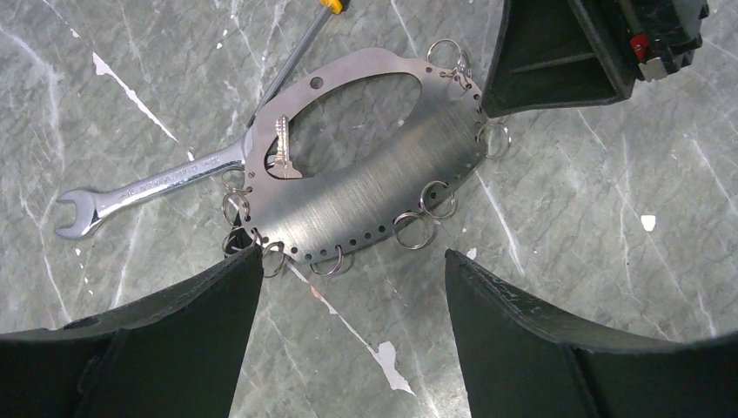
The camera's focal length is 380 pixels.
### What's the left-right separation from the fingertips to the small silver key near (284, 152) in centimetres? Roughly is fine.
5 centimeters to the left

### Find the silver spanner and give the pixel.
(148, 186)

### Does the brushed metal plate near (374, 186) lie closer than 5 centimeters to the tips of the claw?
No

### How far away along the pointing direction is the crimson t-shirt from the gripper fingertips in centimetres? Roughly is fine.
Crimson t-shirt not visible

